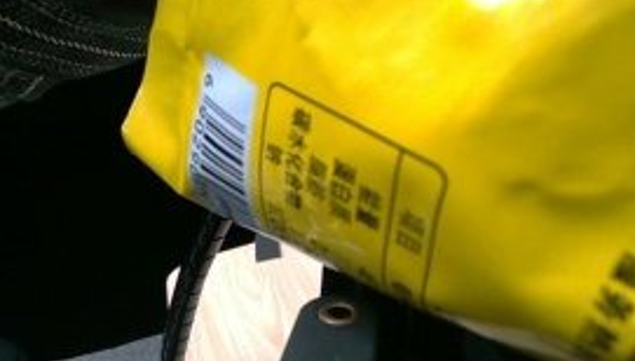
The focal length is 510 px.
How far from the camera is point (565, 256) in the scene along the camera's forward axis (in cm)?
6.2

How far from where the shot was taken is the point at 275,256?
41.3cm

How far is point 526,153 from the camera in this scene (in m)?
0.060

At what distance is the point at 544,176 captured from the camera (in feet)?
0.198

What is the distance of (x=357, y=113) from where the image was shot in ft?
0.230

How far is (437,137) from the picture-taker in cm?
6.4

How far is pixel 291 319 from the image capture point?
33.5 centimetres

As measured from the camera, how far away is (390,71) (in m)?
0.068

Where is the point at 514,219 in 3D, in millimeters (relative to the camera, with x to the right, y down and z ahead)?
(25, 5, 63)

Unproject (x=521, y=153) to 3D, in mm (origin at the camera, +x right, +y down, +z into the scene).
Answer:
(25, -3, 61)

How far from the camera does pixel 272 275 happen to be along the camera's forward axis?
0.389 m
